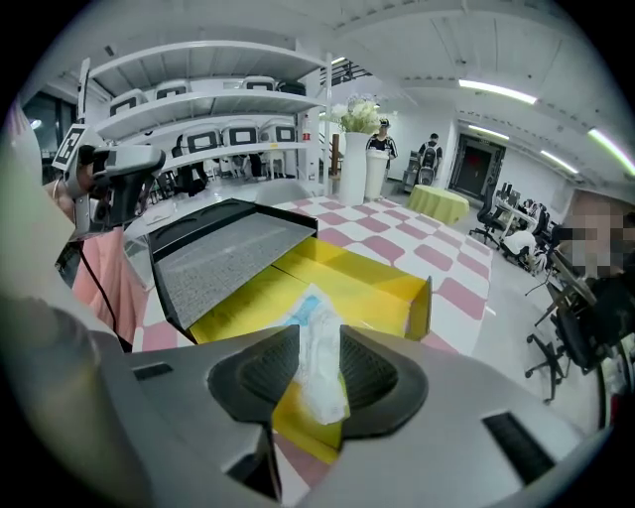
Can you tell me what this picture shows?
A gripper holds a small white and pale blue packet or cloth over an open box on a table, with shelves, flowers, chairs and people in the room behind.
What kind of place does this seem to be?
An indoor workspace or lab
distance camera pixel (242,202)
(in millimeters)
The depth is 296 mm.
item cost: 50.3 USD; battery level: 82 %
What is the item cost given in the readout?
50.3 USD
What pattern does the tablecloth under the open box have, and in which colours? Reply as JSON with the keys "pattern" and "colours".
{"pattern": "checkered", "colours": ["pink", "white"]}
